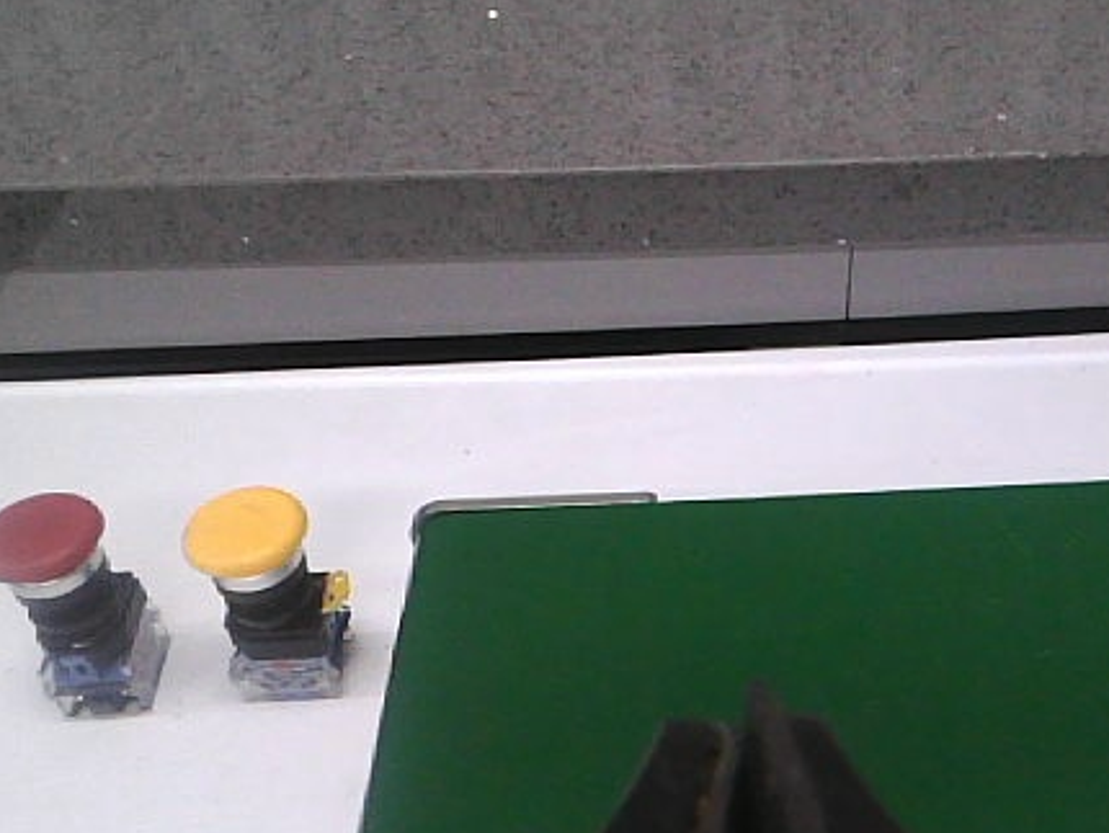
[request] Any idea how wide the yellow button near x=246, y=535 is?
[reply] Somewhere near 3.6 cm.
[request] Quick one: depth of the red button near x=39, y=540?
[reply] About 39.9 cm from the camera.
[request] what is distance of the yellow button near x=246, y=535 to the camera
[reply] It's about 40.1 cm away.
